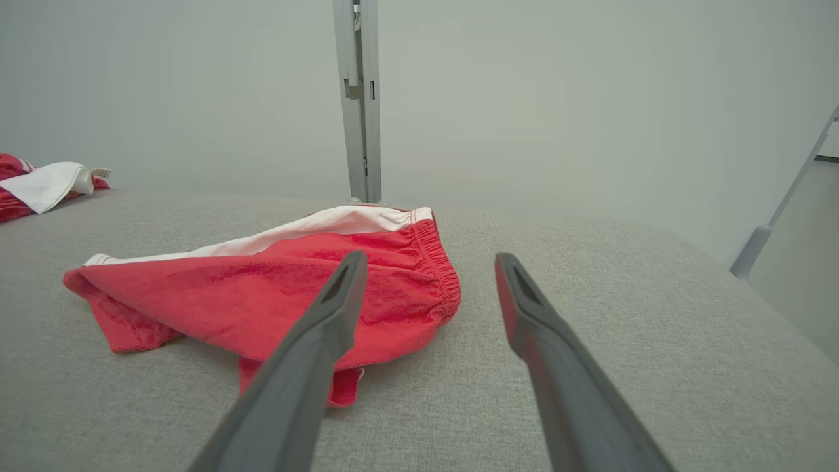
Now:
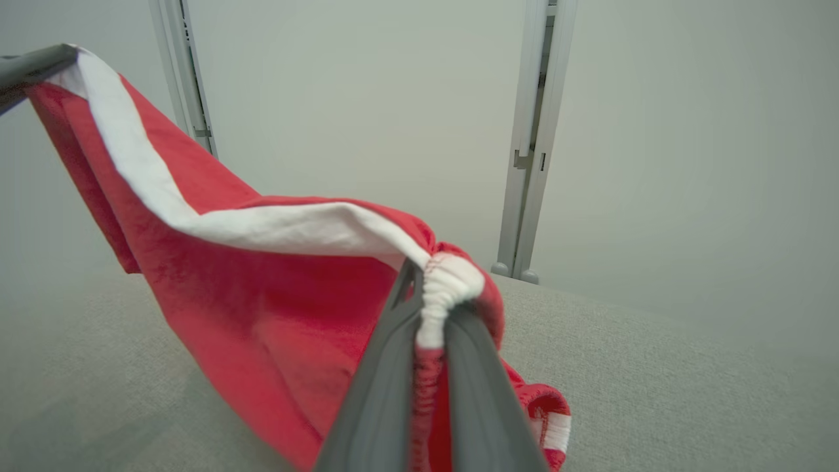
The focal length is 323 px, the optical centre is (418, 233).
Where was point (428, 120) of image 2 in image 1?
[247, 53]
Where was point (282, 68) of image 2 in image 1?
out of view
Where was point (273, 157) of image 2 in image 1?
[60, 115]
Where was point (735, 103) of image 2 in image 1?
[518, 23]
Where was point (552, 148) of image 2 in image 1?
[378, 76]
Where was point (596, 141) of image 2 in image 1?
[416, 65]
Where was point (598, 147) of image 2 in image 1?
[418, 71]
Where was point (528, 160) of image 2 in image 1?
[359, 90]
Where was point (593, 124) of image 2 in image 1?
[410, 48]
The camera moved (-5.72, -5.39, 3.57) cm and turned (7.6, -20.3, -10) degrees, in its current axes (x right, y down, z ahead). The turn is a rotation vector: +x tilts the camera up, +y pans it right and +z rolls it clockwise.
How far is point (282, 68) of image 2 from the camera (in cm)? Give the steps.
Match in image 1: out of view, so can't triangulate
Depth by eye: about 84.7 cm
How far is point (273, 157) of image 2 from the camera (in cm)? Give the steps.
Match in image 1: (60, 115)
Lens distortion: too large to triangulate
Depth by eye: about 96.8 cm
